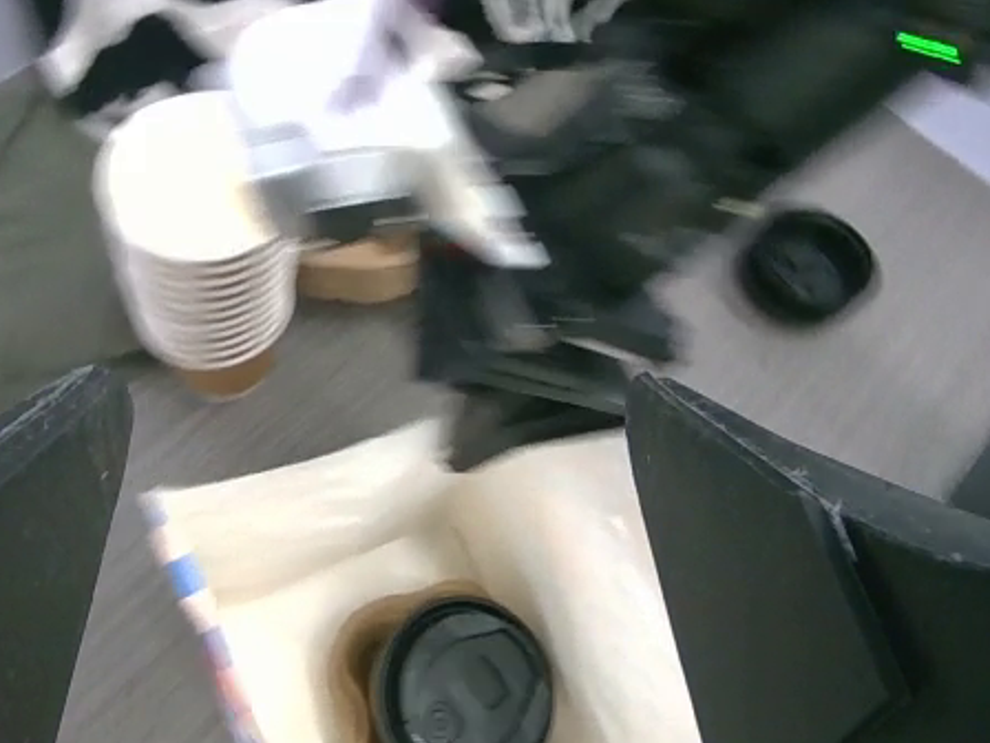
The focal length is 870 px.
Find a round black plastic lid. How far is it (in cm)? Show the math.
Location: (465, 699)
Edges: (372, 697), (551, 697)
Size in pixels = 551 - 372 = 179 px
True size ≈ 8.5 cm
Distance = focal length * true size / size in pixels = 870 * 8.5 / 179 = 41.3 cm
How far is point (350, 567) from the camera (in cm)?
52.8
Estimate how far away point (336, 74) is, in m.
0.19
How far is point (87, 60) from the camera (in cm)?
60.3
